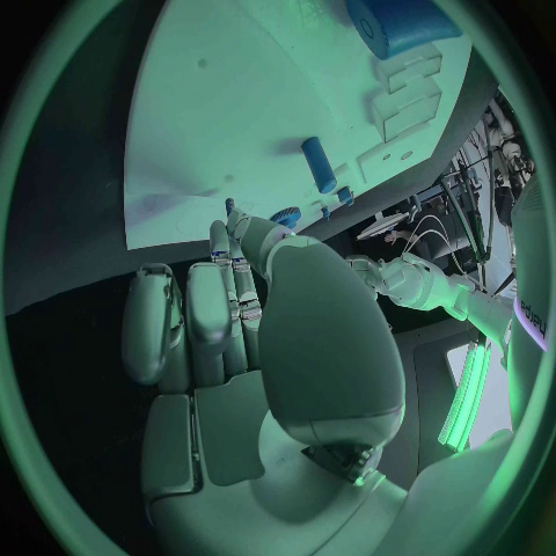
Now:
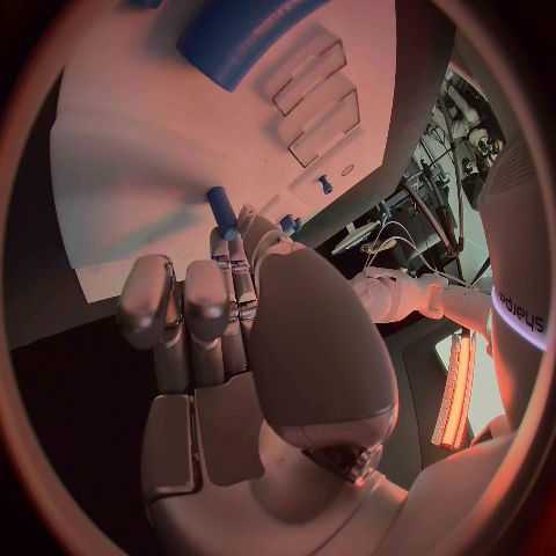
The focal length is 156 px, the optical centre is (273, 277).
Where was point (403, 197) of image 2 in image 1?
[436, 193]
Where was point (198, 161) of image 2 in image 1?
[304, 105]
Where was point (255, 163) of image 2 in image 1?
[344, 127]
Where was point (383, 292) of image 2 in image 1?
[416, 278]
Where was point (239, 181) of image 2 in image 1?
[326, 139]
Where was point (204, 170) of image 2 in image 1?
[305, 117]
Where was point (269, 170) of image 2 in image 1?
[351, 137]
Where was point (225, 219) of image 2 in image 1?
[325, 169]
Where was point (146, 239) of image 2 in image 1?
[219, 177]
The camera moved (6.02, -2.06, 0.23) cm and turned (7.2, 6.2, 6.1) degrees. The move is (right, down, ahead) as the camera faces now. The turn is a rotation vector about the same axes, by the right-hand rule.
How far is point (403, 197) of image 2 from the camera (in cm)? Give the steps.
In image 1: (436, 193)
Lens distortion: too large to triangulate
Depth by eye ≈ 96.2 cm
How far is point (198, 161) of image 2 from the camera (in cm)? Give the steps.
In image 1: (304, 105)
Lens distortion: too large to triangulate
Depth by eye ≈ 9.9 cm
